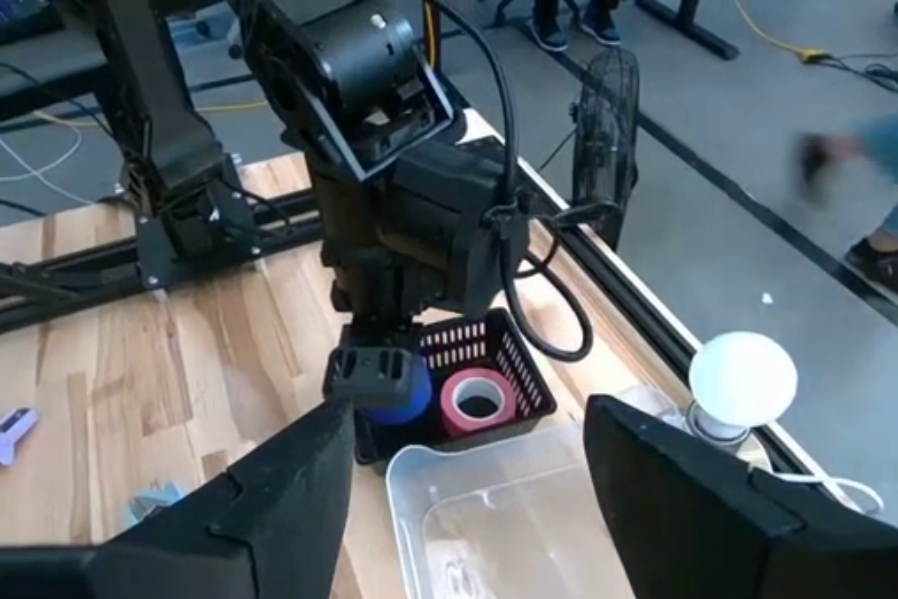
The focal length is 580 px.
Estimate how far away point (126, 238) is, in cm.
63.7
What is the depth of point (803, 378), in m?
1.497
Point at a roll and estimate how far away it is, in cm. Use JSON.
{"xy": [477, 396], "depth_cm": 48.7}
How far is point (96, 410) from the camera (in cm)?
51.0
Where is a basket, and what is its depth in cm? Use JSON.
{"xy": [466, 344], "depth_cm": 51.2}
